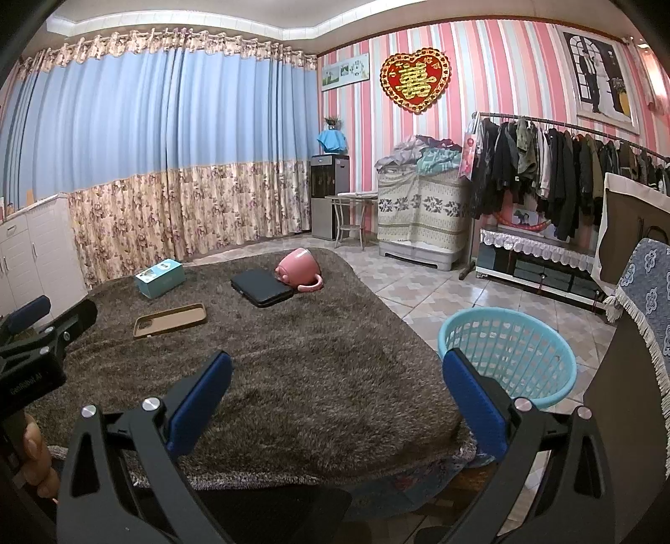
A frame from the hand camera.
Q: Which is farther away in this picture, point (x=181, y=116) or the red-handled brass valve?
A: I don't see any red-handled brass valve in this image.
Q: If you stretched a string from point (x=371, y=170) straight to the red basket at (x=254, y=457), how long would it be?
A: I don't see a red basket.
Q: Find the light blue plastic basket and give the pixel.
A: (x=509, y=356)
Q: The flat black case at (x=262, y=287) to point (x=489, y=94), how far?
A: It comes to 254 centimetres.
Q: What's the z-distance of the teal box from the camera?
A: About 48 centimetres.
